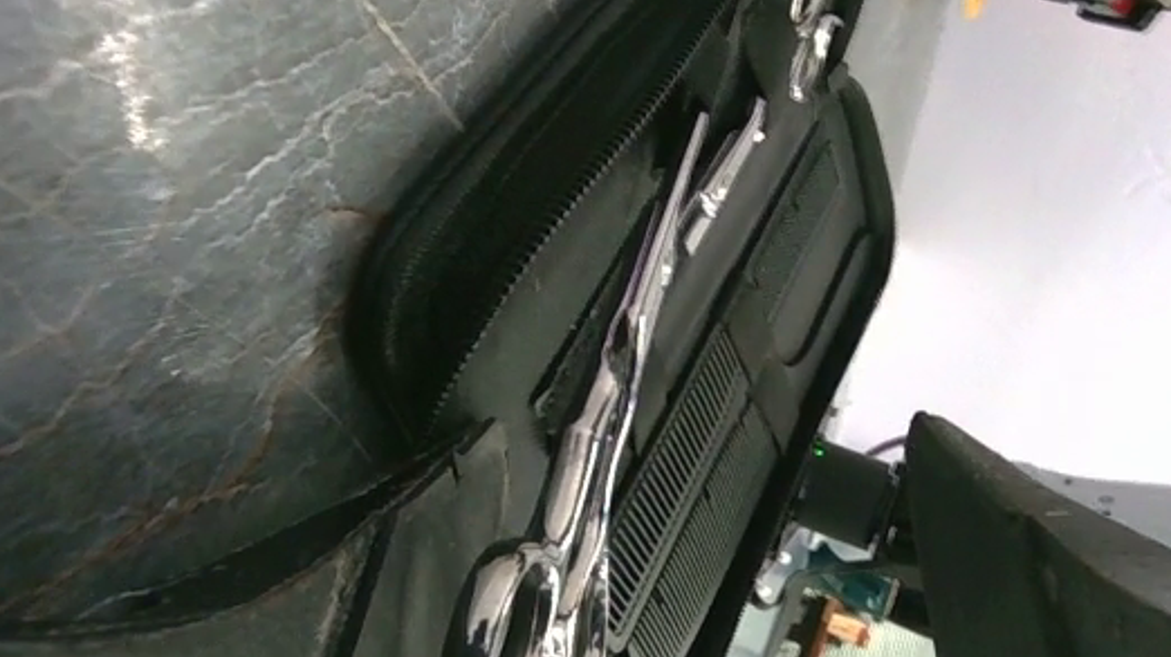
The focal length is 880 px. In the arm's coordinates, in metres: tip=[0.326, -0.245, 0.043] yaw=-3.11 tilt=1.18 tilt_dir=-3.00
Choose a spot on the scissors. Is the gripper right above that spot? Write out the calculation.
Scissors: at (532, 608)
Where the gripper would land: (584, 393)
Error right in the picture: about -0.037 m
Error up in the picture: about -0.005 m
Picture right, in the arm's axes = (cos(yaw), sin(yaw)) = (cos(-3.11), sin(-3.11)) = (-1.000, -0.032)
Picture up, in the arm's axes = (-sin(yaw), cos(yaw)) = (0.032, -1.000)
Move = error right * picture right + error up * picture up = -0.037 * (-1.000, -0.032) + (-0.005) * (0.032, -1.000) = (0.037, 0.006) m
Target = tip + move = (0.326, -0.245) + (0.037, 0.006) = (0.363, -0.239) m
Distance to move = sqrt(0.037^2 + 0.006^2) = 0.037 m
Lined up (within 0.02 m)? 0.037 >= 0.02, so no
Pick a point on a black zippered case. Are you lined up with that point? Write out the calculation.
Black zippered case: at (492, 279)
Where the gripper would land: (584, 393)
Error right in the picture: about -0.013 m
Error up in the picture: about 0.037 m
Picture right, in the arm's axes = (cos(yaw), sin(yaw)) = (cos(-3.11), sin(-3.11)) = (-1.000, -0.032)
Picture up, in the arm's axes = (-sin(yaw), cos(yaw)) = (0.032, -1.000)
Move = error right * picture right + error up * picture up = -0.013 * (-1.000, -0.032) + 0.037 * (0.032, -1.000) = (0.014, -0.037) m
Target = tip + move = (0.326, -0.245) + (0.014, -0.037) = (0.340, -0.282) m
Distance to move = sqrt(0.014^2 + (-0.037)^2) = 0.040 m
Lined up (within 0.02 m)? 0.040 >= 0.02, so no
